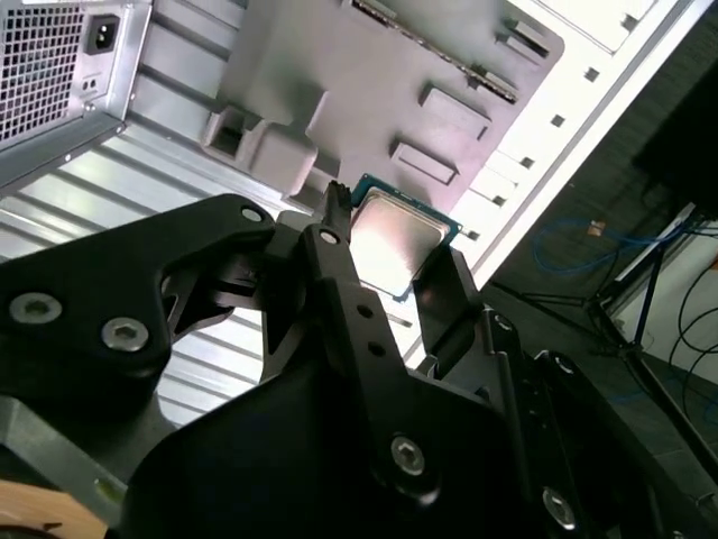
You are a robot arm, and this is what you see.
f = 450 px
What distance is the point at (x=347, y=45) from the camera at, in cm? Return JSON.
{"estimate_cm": 32.6}
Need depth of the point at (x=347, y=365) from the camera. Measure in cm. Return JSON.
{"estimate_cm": 7.5}
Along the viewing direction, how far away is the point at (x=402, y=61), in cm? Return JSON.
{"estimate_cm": 33.2}
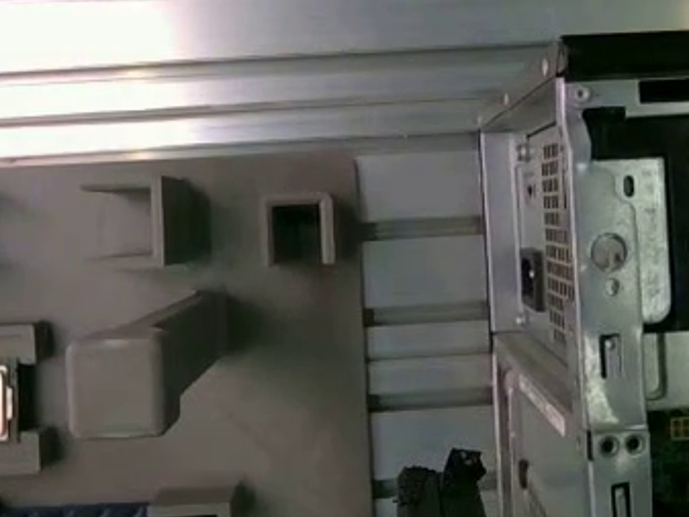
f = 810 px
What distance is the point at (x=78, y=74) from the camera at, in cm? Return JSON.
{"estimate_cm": 38.3}
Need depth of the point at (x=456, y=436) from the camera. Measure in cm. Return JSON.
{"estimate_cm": 38.4}
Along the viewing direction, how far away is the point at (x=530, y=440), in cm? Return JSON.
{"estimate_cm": 29.2}
